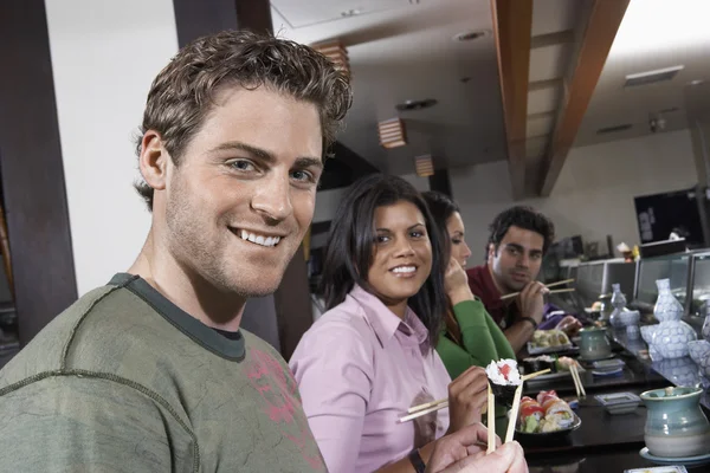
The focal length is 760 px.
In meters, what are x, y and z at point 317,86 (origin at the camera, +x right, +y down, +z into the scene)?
(-0.05, -0.19, 0.99)

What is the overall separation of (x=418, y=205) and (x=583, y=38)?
2899mm

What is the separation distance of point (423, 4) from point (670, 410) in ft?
14.4

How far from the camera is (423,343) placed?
2248mm

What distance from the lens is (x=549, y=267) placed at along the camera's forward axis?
1243 cm

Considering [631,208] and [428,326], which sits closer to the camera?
[428,326]

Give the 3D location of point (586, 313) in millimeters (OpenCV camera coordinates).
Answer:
(1950, 653, 6398)

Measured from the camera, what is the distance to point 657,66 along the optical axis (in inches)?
323

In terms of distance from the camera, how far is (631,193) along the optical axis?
48.5ft

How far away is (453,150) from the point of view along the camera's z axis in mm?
12695

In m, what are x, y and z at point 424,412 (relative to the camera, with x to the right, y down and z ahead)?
(0.16, 0.41, 1.79)

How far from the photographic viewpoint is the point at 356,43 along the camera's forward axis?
622cm

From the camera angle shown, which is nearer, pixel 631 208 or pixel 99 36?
pixel 99 36

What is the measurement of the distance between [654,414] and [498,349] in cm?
165

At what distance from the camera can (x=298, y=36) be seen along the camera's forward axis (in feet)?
19.2

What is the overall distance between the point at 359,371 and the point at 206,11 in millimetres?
917

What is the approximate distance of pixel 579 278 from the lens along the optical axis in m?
7.73

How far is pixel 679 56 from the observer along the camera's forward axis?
795cm

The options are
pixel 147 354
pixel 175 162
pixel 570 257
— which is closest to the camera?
pixel 147 354

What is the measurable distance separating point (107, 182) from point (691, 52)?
24.7ft

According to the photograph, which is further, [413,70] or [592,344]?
[413,70]

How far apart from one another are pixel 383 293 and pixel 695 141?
13599mm

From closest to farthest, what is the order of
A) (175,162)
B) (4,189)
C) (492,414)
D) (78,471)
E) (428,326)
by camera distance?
(78,471) → (175,162) → (492,414) → (4,189) → (428,326)
